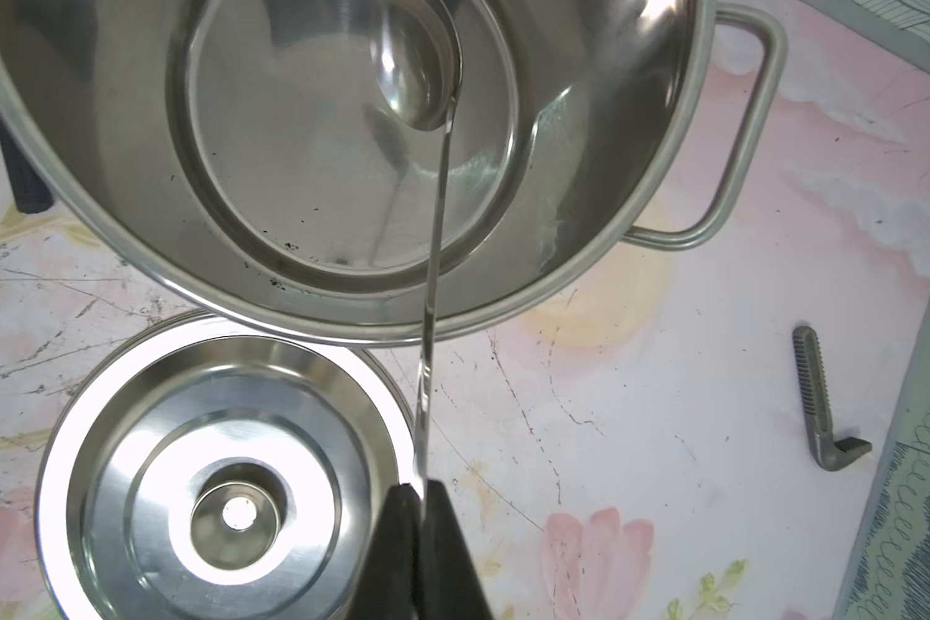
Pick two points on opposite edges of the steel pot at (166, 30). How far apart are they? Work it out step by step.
Physical size ≈ 26.2 cm
Opposite edges: (7, 123), (762, 123)
Size in pixels = 762 − 7 = 755 px
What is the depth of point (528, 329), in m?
0.34
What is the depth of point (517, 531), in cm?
33.8
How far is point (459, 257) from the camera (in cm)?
31.5
